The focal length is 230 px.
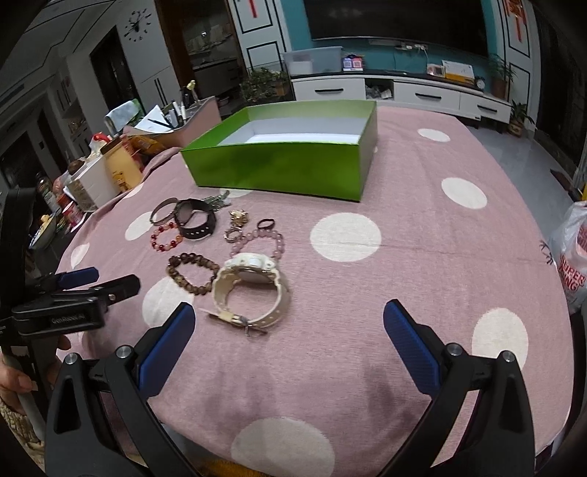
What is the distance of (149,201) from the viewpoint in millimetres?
379

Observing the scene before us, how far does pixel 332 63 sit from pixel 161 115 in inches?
60.54

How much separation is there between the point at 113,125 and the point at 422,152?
849 mm

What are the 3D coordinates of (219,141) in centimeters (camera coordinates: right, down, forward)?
(-13.6, -18.6, 38.9)

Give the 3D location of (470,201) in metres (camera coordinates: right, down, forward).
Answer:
(0.235, -0.049, 0.223)

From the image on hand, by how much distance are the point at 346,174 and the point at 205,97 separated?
334.7cm

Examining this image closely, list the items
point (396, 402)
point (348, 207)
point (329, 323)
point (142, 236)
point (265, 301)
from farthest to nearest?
point (142, 236)
point (348, 207)
point (265, 301)
point (329, 323)
point (396, 402)

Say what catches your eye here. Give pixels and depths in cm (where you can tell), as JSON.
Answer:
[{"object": "white TV cabinet", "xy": [404, 91], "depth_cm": 136.5}, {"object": "brown bead bracelet", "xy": [193, 273]}, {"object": "open green box", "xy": [286, 166], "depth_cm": 26.1}, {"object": "cream watch", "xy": [251, 289], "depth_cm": 20.5}, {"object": "plastic bag", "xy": [571, 252]}]

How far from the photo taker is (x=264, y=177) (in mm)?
290

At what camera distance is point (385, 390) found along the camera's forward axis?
12.2cm

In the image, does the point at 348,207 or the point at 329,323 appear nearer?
the point at 329,323

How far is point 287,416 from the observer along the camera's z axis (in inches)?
4.83

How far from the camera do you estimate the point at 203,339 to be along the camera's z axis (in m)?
0.18

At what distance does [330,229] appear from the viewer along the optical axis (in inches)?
9.37

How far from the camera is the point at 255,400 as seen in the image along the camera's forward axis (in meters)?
0.13

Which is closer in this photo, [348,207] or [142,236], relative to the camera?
[348,207]

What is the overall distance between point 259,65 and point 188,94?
1.73 m

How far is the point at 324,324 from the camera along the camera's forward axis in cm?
16.9
